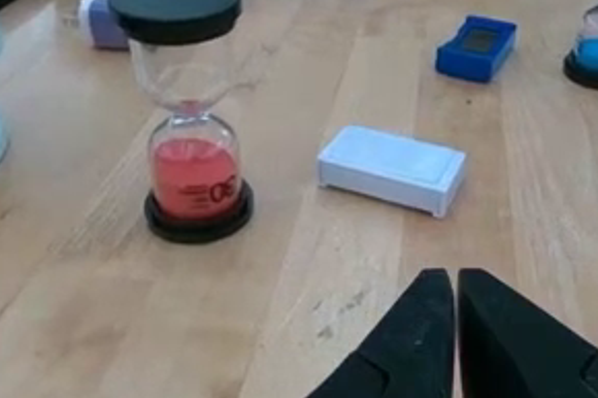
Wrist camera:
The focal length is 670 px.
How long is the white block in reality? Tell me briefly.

Roughly 0.063 meters.

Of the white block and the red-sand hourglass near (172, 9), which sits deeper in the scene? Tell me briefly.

Probably the white block.

